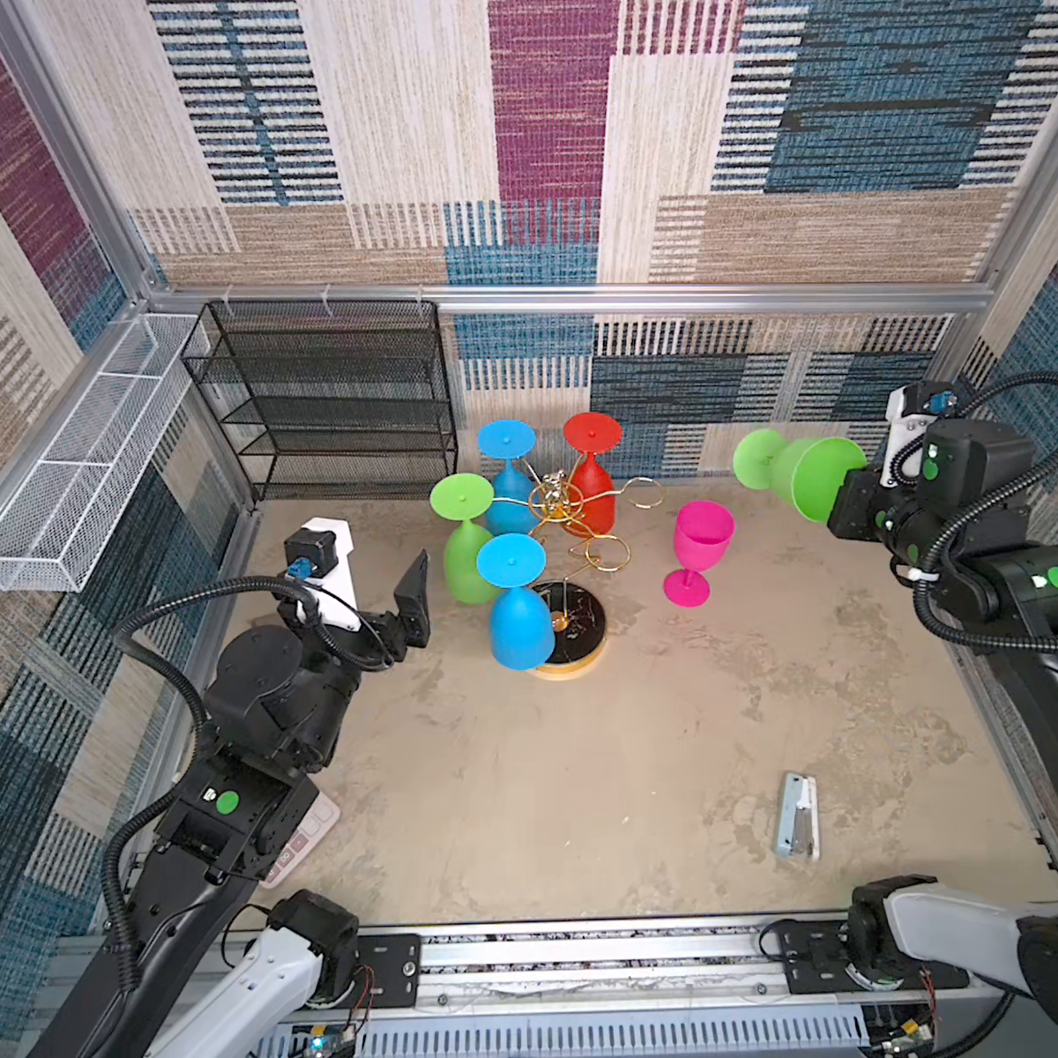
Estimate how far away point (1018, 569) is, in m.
0.446
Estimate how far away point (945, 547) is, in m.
0.475
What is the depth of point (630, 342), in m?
1.053
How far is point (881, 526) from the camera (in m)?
0.583
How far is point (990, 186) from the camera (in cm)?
86.9
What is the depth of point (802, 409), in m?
1.159
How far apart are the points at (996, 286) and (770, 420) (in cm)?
36.6
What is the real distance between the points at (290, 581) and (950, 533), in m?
0.472
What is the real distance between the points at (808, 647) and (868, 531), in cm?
43.3
